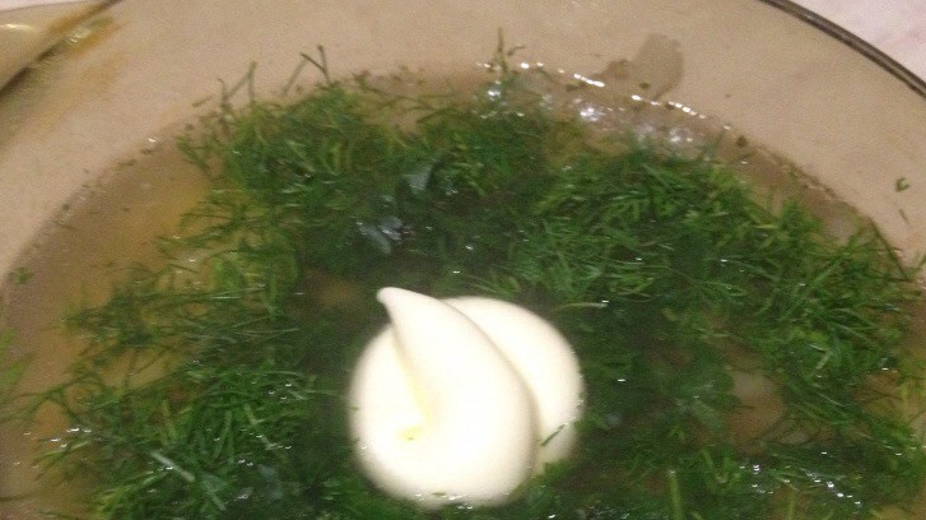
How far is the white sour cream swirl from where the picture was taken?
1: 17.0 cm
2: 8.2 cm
1: 17.0 cm
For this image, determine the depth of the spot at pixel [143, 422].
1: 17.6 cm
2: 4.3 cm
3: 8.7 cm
1: 17.6 cm
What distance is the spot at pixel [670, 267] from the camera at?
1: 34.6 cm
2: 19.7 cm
2: 19.7 cm
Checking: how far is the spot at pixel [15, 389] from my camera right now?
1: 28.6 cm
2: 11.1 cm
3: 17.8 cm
3: 17.8 cm
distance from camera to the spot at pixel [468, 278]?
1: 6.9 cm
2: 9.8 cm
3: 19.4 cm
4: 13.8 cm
3: 19.4 cm
